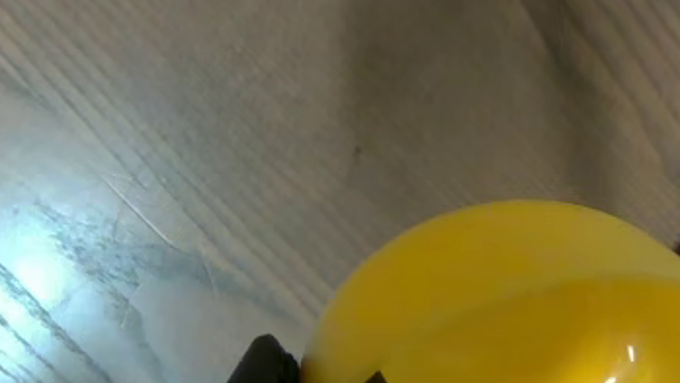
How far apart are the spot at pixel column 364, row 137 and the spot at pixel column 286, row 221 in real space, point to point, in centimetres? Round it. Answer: approx 5 cm
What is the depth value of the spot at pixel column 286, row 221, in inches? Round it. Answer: The camera is 12 in from the spot at pixel column 286, row 221.
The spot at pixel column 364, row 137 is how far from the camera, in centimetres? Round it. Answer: Roughly 31 cm.
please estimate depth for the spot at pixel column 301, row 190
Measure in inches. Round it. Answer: I'd estimate 12 in.
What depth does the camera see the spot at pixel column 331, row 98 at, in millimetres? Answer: 301 mm, roughly.
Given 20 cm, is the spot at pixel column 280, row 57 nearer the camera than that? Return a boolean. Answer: False
